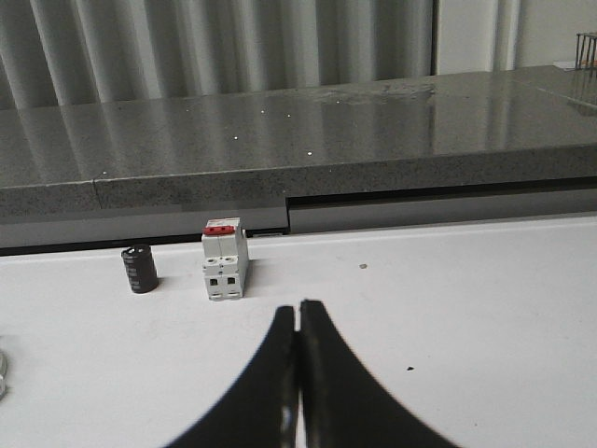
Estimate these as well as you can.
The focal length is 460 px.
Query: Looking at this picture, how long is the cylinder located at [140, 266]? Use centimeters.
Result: 5.2 cm.
